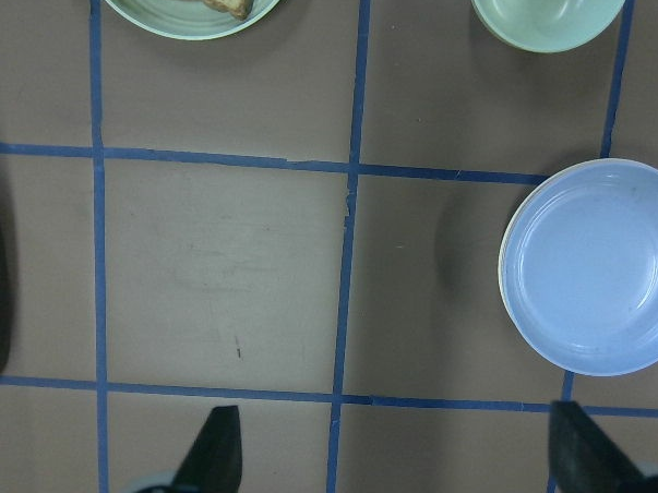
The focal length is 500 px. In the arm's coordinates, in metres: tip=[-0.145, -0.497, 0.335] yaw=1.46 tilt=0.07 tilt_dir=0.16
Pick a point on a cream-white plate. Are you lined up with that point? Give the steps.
Cream-white plate: pixel (168, 17)
Spot straight below the gripper: (358, 230)
Offset right in the image ≈ -0.170 m
Offset up in the image ≈ 0.197 m
Image right, in the arm's axes = (cos(yaw), sin(yaw)) = (cos(1.46), sin(1.46)) = (0.111, 0.994)
Image up, in the arm's axes = (-sin(yaw), cos(yaw)) = (-0.994, 0.111)
Move = offset right × image right + offset up × image up = -0.170 × (0.111, 0.994) + 0.197 × (-0.994, 0.111) = (-0.215, -0.147) m
New position = tip + move = (-0.145, -0.497) + (-0.215, -0.147) = (-0.360, -0.644) m
Distance to move = √((-0.215)² + (-0.147)²) = 0.260 m
Lined up (within 0.02 m)? 0.260 ≥ 0.02, so no
